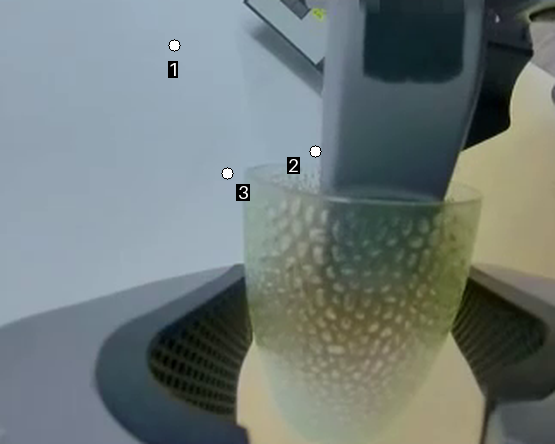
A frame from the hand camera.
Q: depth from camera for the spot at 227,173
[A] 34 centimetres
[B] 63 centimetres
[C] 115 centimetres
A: [B]
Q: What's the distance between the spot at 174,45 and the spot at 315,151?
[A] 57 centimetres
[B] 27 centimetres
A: [A]
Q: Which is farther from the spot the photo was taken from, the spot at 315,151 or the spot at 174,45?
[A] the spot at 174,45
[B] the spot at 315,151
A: [B]
